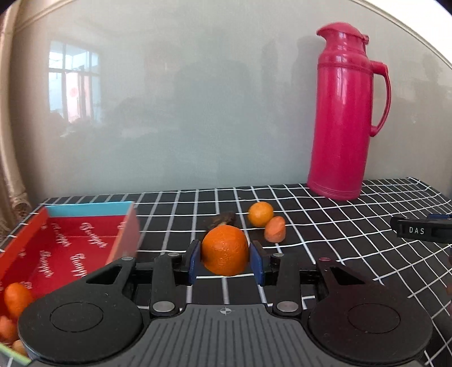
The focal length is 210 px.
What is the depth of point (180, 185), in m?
0.478
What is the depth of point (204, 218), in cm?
34.6
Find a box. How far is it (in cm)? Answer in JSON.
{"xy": [65, 242], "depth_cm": 25.7}
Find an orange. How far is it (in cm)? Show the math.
Pixel: (259, 213)
Edge pixels: (251, 223), (269, 203)
Span in the image = sqrt((269 - 251)^2 + (223 - 203)^2) = 27 px
True span ≈ 4.0 cm
Distance from the camera = focal length * true span / span in the image = 210 * 4.0 / 27 = 31.1 cm
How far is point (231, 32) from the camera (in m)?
0.352
